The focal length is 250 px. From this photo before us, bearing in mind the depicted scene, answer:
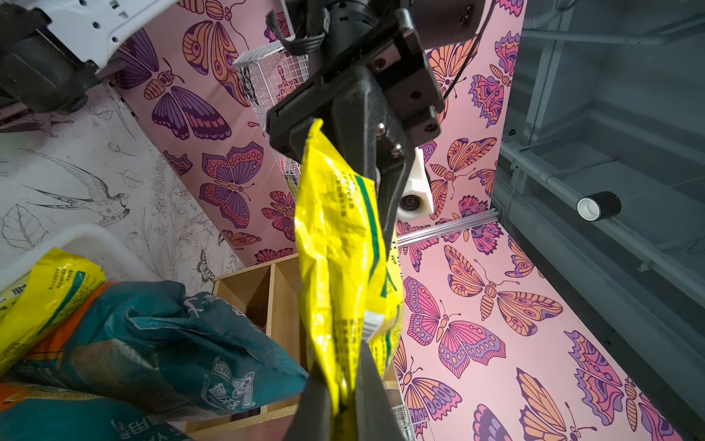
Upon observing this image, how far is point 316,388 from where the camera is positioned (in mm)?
70

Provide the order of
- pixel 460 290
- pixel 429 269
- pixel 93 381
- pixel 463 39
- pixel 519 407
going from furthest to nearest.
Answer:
pixel 429 269, pixel 460 290, pixel 519 407, pixel 93 381, pixel 463 39

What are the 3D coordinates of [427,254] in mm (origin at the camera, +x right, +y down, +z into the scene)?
(309, 133, 943)

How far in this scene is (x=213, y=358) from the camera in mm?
219

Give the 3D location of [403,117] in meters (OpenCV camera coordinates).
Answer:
(0.035, -0.057, 0.152)

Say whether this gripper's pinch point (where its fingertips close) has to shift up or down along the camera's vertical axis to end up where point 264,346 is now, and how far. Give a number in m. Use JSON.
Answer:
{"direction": "down", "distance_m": 0.075}

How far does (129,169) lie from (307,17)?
1.667 ft

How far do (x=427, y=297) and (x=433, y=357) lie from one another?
0.576ft

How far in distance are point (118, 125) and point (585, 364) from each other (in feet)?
3.871

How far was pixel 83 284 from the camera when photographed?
0.206 meters

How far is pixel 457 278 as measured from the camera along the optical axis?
0.854 m

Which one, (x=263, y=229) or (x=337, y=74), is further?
(x=263, y=229)

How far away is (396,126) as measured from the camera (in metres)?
0.143

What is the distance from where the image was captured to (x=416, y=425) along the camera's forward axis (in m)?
0.605

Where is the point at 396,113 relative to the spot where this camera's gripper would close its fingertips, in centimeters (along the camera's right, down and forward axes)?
(2.8, -10.7, 5.0)

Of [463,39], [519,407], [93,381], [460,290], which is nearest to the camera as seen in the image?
[463,39]

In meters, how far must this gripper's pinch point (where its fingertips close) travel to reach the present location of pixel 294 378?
0.227

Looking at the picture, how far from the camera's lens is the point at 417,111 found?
0.489 feet

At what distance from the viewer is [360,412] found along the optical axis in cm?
6.4

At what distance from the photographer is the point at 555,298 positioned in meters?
0.748

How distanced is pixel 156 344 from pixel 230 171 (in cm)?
56.7

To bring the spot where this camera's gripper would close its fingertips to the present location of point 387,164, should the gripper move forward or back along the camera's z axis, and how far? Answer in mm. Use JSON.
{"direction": "forward", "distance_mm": 58}

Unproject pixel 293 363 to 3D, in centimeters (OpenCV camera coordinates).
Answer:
(-6.1, 15.8, 28.6)

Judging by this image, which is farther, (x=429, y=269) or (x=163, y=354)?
(x=429, y=269)

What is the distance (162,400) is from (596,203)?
7.922 ft

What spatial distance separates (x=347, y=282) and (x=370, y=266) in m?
0.011

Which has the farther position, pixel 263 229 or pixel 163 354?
pixel 263 229
